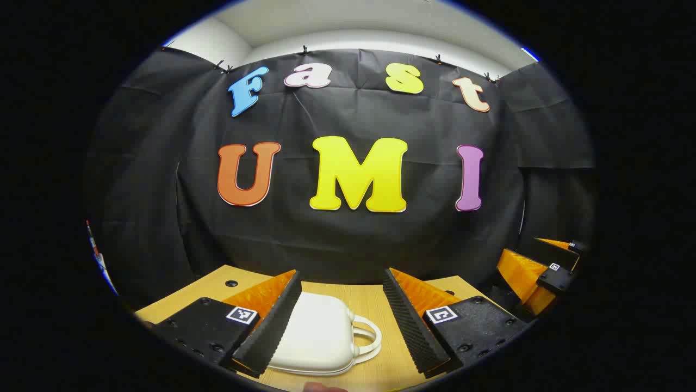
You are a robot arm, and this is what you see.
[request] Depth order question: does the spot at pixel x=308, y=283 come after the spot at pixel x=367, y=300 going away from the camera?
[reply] Yes
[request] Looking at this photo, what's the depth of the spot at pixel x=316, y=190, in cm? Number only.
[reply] 58.4
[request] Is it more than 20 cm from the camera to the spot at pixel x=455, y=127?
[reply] Yes
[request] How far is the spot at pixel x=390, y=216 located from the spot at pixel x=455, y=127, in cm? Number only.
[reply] 54.4
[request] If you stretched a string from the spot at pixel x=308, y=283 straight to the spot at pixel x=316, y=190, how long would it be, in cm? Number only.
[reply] 39.6
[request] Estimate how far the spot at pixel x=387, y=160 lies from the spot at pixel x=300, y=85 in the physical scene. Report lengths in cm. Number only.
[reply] 52.7
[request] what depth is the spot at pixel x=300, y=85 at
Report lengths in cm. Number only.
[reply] 57.4
